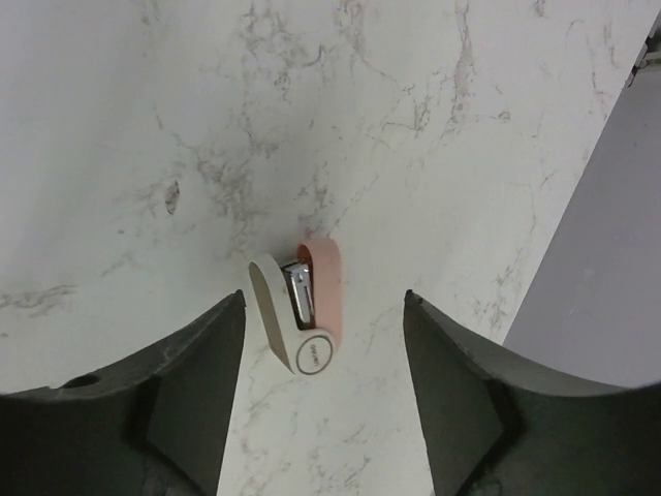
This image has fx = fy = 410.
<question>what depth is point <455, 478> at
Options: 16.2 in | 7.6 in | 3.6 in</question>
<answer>3.6 in</answer>
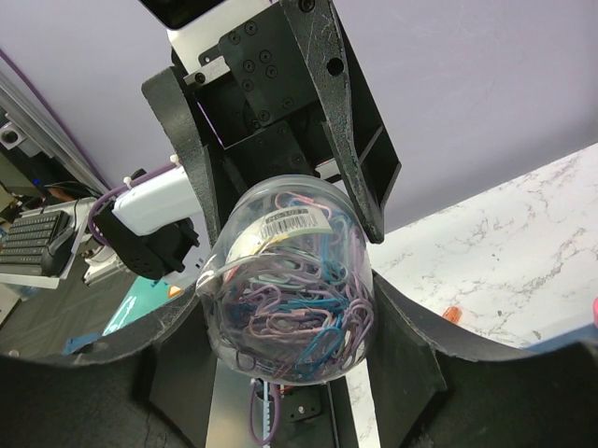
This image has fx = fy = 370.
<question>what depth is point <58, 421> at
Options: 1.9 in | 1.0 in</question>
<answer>1.9 in</answer>
